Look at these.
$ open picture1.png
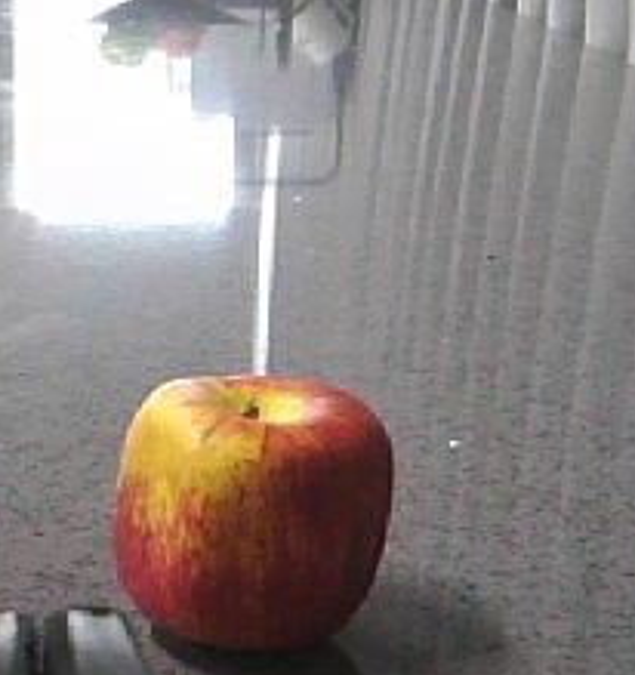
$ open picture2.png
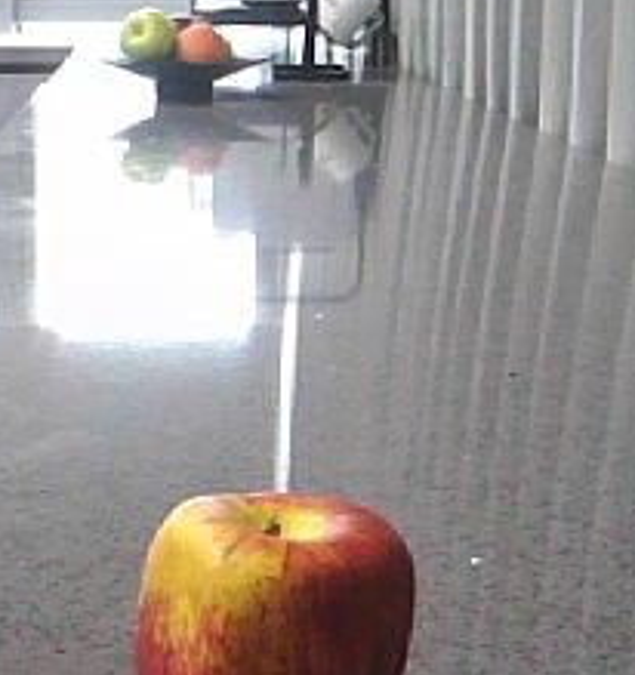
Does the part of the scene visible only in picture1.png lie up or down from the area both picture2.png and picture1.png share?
Down.
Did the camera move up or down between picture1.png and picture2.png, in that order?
Up.
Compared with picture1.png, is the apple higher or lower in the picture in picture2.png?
Lower.
